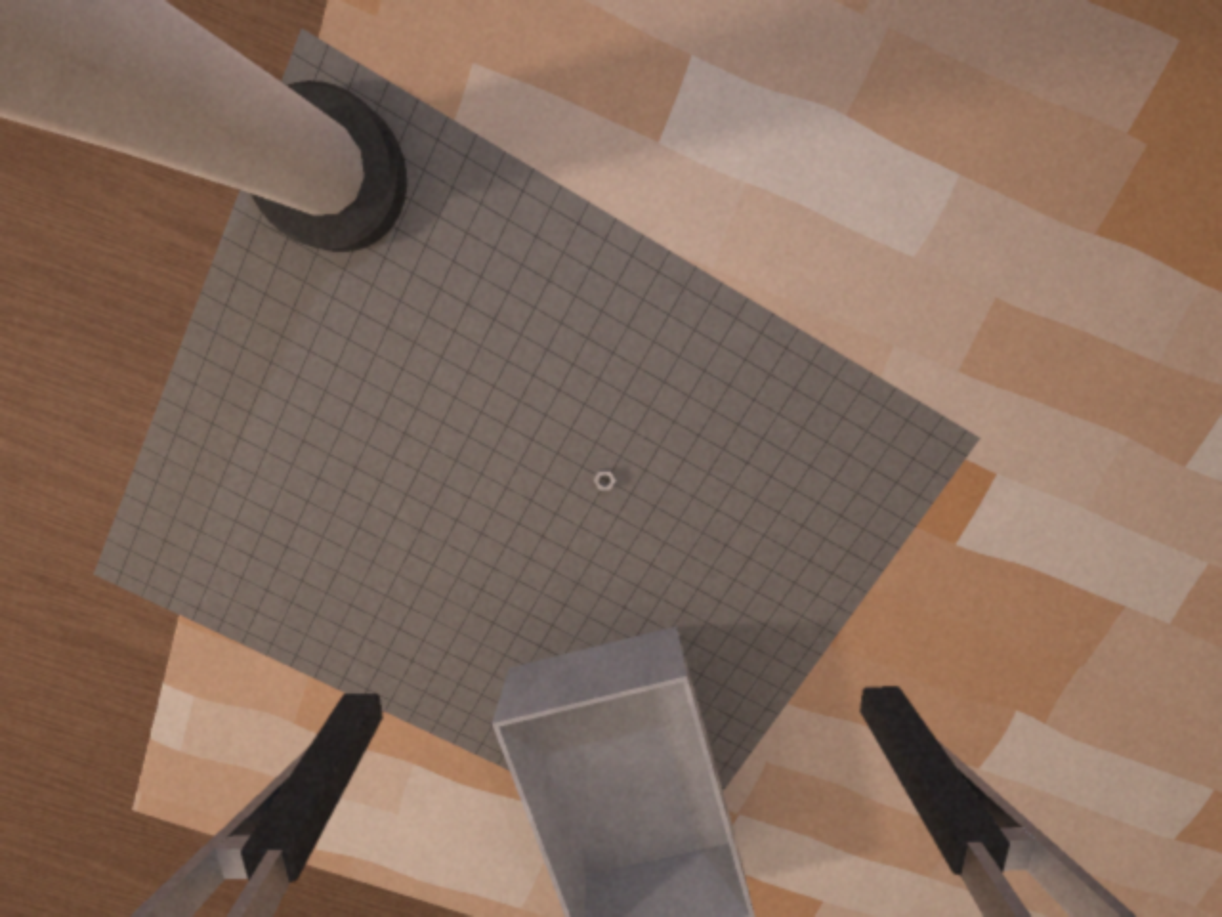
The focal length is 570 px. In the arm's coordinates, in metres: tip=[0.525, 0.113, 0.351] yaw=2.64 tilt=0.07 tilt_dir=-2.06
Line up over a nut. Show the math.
Nut: at (600, 484)
Going straight down, the gripper lands at: (616, 445)
Error right in the image ≈ -0.011 m
Error up in the image ≈ -0.025 m
Image right, in the arm's axes = (cos(yaw), sin(yaw)) = (cos(2.64), sin(2.64)) = (-0.877, 0.481)
Image up, in the arm's axes = (-sin(yaw), cos(yaw)) = (-0.481, -0.877)
Move = error right × image right + error up × image up = -0.011 × (-0.877, 0.481) + (-0.025) × (-0.481, -0.877) = (0.022, 0.017) m
Target = tip + move = (0.525, 0.113) + (0.022, 0.017) = (0.547, 0.130) m
Length of the move = √(0.022² + 0.017²) = 0.028 m
Lined up before moving (within 0.02 m)? 0.028 ≥ 0.02, so no
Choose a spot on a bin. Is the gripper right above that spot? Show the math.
Bin: at (623, 782)
Going straight down, the gripper lands at: (616, 445)
Error right in the image ≈ 0.001 m
Error up in the image ≈ -0.268 m
Image right, in the arm's axes = (cos(yaw), sin(yaw)) = (cos(2.64), sin(2.64)) = (-0.877, 0.481)
Image up, in the arm's axes = (-sin(yaw), cos(yaw)) = (-0.481, -0.877)
Move = error right × image right + error up × image up = 0.001 × (-0.877, 0.481) + (-0.268) × (-0.481, -0.877) = (0.128, 0.236) m
Target = tip + move = (0.525, 0.113) + (0.128, 0.236) = (0.653, 0.349) m
Length of the move = √(0.128² + 0.236²) = 0.268 m
Lined up (within 0.02 m)? 0.268 ≥ 0.02, so no
